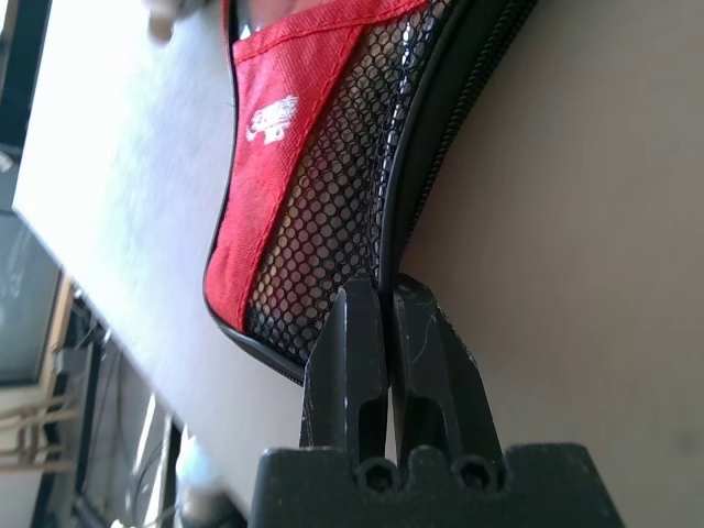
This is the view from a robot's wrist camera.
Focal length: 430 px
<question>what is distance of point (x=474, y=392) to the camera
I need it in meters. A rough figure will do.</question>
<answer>0.08 meters from the camera.</answer>
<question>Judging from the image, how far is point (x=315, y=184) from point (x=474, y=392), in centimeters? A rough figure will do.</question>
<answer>Just about 9 centimeters.</answer>
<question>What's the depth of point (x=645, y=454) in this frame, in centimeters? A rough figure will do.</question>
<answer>About 10 centimeters.</answer>
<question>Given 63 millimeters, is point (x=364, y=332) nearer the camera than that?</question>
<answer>no</answer>
